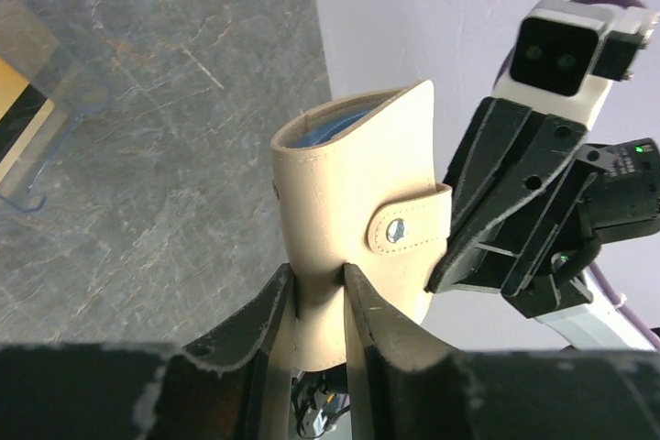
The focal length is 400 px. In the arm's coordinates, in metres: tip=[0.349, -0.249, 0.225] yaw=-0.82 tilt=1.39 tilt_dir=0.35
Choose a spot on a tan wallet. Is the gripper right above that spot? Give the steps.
Tan wallet: at (363, 199)
Spot straight below the gripper: (2, 290)
Offset right in the image ~ -0.013 m, ignoring height (the point only appears right of the landing spot because of the viewpoint)
Offset up in the image ~ 0.021 m
Image right, in the arm's axes = (cos(yaw), sin(yaw)) = (cos(-0.82), sin(-0.82)) = (0.682, -0.731)
Image up, in the arm's axes = (-sin(yaw), cos(yaw)) = (0.731, 0.682)
Move = offset right * image right + offset up * image up = -0.013 * (0.682, -0.731) + 0.021 * (0.731, 0.682) = (0.006, 0.024) m
Target = tip + move = (0.349, -0.249) + (0.006, 0.024) = (0.355, -0.225) m
Length of the move = sqrt(0.006**2 + 0.024**2) = 0.025 m
Lined up (within 0.02 m)? 0.025 >= 0.02, so no
